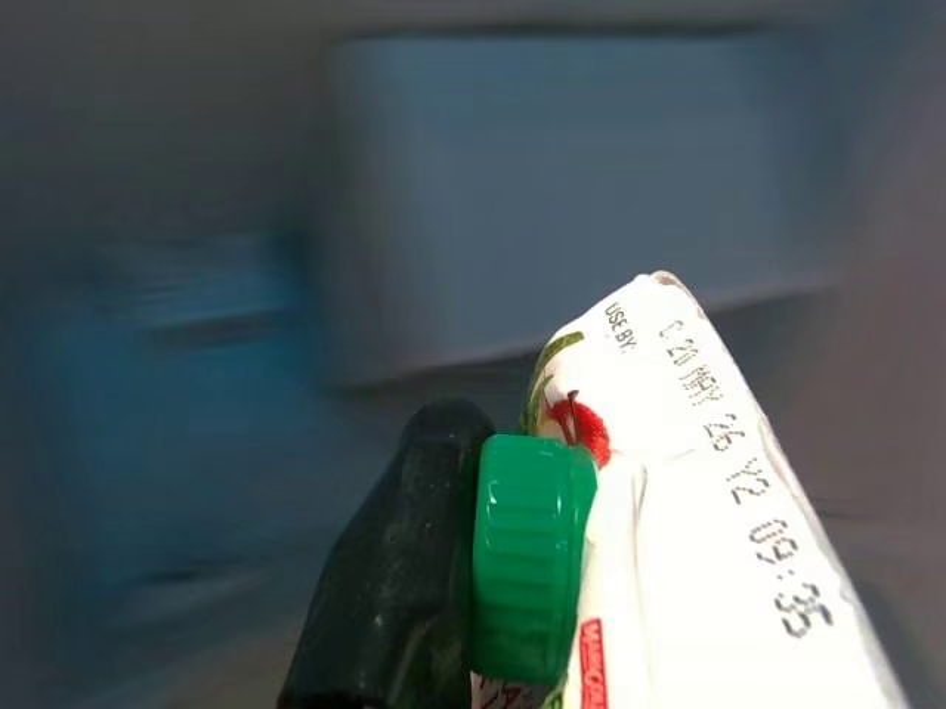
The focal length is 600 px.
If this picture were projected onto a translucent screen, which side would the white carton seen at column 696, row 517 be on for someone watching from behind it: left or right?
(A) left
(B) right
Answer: A
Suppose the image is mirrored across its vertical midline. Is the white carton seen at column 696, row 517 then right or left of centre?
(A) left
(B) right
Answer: A
